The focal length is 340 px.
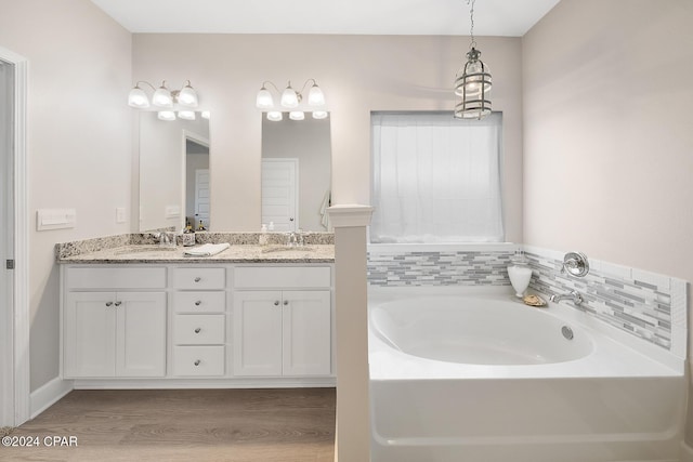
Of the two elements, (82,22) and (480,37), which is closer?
(82,22)

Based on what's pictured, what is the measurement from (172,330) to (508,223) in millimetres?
2560

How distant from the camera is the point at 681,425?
55.9 inches

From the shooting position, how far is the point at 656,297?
1.56 m

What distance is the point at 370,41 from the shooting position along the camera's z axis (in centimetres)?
266

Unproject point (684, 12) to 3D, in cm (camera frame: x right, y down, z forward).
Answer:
(142, -92, 142)

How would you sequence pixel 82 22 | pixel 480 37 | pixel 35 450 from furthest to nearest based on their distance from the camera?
pixel 480 37, pixel 82 22, pixel 35 450

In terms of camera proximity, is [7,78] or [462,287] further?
[462,287]

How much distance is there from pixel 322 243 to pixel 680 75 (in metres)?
2.22

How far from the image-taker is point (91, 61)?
7.49 feet

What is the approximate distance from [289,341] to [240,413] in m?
0.48

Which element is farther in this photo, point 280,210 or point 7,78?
point 280,210

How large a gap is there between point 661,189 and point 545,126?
1023 millimetres

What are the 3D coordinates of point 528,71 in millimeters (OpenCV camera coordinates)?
(1395, -1217, 2582)

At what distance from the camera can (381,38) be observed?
2.66m

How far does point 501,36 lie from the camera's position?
8.73 feet

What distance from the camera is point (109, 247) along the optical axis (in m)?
2.48

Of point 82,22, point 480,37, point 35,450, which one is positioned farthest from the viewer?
point 480,37

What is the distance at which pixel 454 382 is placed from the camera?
53.7 inches

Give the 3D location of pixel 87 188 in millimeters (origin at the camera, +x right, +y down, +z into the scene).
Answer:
(-1741, -284, 2268)

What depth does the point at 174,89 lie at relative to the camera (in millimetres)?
2672

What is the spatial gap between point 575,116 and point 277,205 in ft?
6.98

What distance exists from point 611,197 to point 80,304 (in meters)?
3.15
